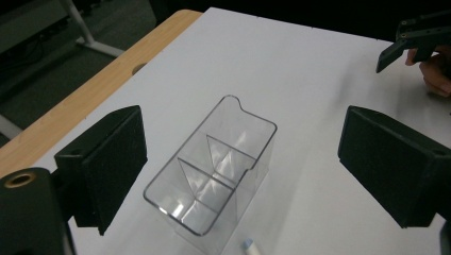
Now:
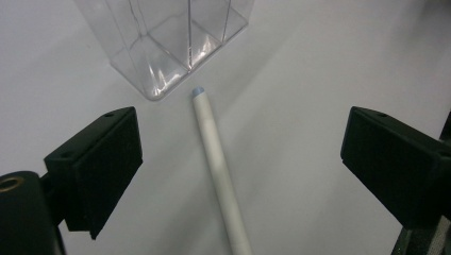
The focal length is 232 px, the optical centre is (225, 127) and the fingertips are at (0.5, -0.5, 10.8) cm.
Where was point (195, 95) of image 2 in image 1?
[246, 247]
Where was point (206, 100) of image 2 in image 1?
[256, 249]
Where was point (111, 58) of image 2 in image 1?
[174, 228]
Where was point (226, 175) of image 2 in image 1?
out of view
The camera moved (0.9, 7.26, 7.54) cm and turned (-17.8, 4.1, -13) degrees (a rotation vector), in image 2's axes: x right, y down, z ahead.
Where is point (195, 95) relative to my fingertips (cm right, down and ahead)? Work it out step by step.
In image 1: (246, 247)
Lens distortion: small
Corrected for the turn = (246, 247) rotated by (17.8, -4.1, 13) degrees = (211, 166)
Shift in y = 166 - 95 = 71 px
Pixels from centre = 166 - 127 = 39 px
Depth = (focal length * move down - pixels from centre * move ahead) / shift = (232 * 7.26 - 39 * 7.54) / 71 = (1684.32 - 294.06) / 71 = 1390.26 / 71 = 19.6 cm
Right of the camera = (x - centre x) * depth / focal length = (195 - 225) * 19.6 / 232 = -2.5 cm
Down from the camera = (y - centre y) * depth / focal length = (95 - 127) * 19.6 / 232 = -2.7 cm
Offset = (right, down, depth) - fingertips = (-2.5, -2.7, 19.6) - (0.5, -0.5, 10.8) = (-3.0, -2.2, 8.8) cm
Would the fingertips close on that exact spot? no
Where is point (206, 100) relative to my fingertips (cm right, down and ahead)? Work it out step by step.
In image 1: (256, 249)
Lens distortion: small
Corrected for the turn = (256, 249) rotated by (17.8, -4.1, 13) degrees = (219, 169)
Shift in y = 169 - 100 = 69 px
Pixels from centre = 169 - 127 = 42 px
Depth = (focal length * move down - pixels from centre * move ahead) / shift = (232 * 7.26 - 42 * 7.54) / 69 = (1684.32 - 316.68) / 69 = 1367.64 / 69 = 19.8 cm
Right of the camera = (x - centre x) * depth / focal length = (206 - 225) * 19.8 / 232 = -1.6 cm
Down from the camera = (y - centre y) * depth / focal length = (100 - 127) * 19.8 / 232 = -2.3 cm
Offset = (right, down, depth) - fingertips = (-1.6, -2.3, 19.8) - (0.5, -0.5, 10.8) = (-2.1, -1.8, 9.0) cm
Would the fingertips close on that exact spot? no
